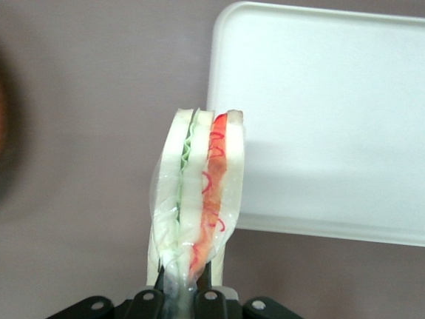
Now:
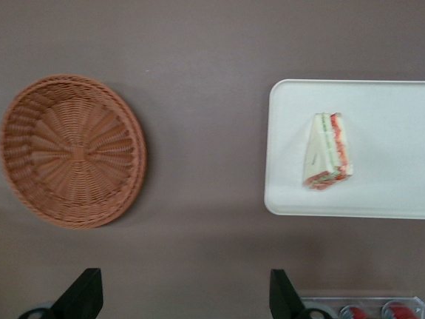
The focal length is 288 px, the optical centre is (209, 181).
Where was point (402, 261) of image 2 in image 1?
[397, 303]
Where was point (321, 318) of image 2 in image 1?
on the gripper
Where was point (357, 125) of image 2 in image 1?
[355, 93]
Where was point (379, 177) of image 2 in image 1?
[380, 179]
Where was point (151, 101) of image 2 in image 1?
[19, 23]
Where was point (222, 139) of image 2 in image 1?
[136, 99]
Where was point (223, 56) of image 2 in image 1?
out of view
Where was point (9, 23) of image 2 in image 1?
out of view
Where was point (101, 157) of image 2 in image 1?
out of view
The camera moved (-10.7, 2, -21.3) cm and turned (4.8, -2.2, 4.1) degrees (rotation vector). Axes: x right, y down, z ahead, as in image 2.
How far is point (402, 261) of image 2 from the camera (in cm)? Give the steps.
In image 1: (397, 303)
Lens distortion: small
Without the rotation = (397, 303) rotated by (-4.8, 2.2, -4.1) degrees = (431, 321)
Parallax in y = 321 − 261 = 60 px
Pixels from centre = 321 − 181 = 140 px
Depth = (focal length × move down − pixels from centre × move ahead) / parallax = (288 × 2 − 140 × (-21.3)) / 60 = (576 − (-2982)) / 60 = 3558 / 60 = 59.3 cm
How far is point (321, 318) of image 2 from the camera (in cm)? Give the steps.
In image 1: it moves with the camera, so can't triangulate
Estimated depth ≈ 10.1 cm
